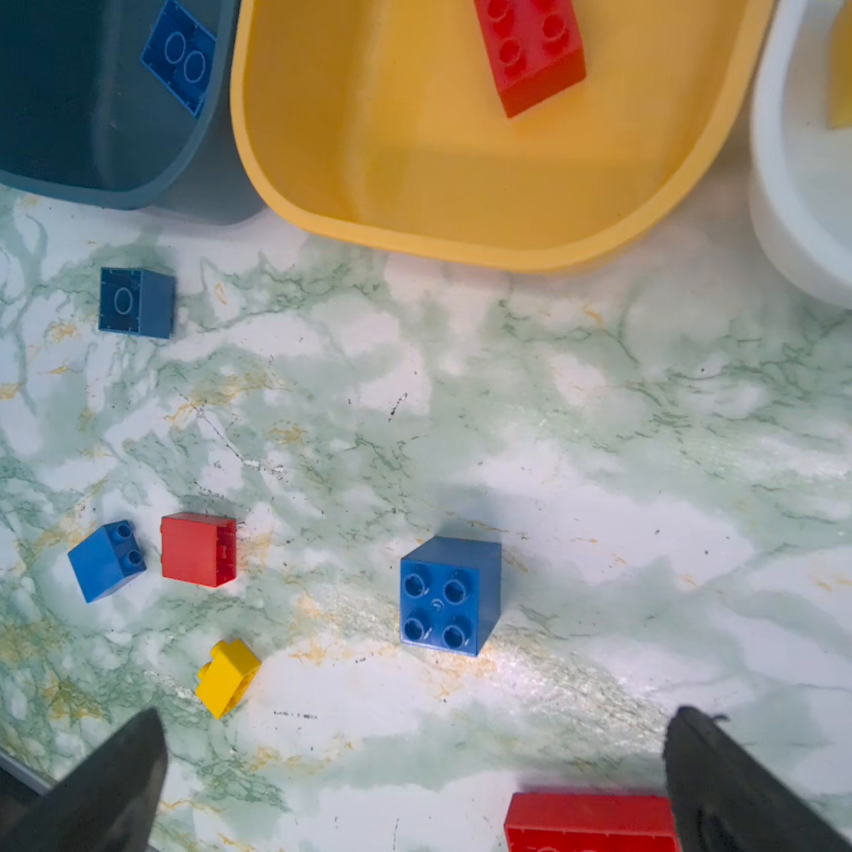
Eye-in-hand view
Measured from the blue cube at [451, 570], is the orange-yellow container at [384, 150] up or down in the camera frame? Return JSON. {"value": "up"}
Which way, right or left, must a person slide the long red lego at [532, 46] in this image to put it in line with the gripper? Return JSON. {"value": "left"}
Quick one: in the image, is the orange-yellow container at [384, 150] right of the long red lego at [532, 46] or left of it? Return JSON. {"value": "left"}
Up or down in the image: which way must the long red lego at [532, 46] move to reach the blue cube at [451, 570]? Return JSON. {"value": "down"}
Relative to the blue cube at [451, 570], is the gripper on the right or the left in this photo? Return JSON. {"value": "left"}
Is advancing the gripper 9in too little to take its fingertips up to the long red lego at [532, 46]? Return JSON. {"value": false}
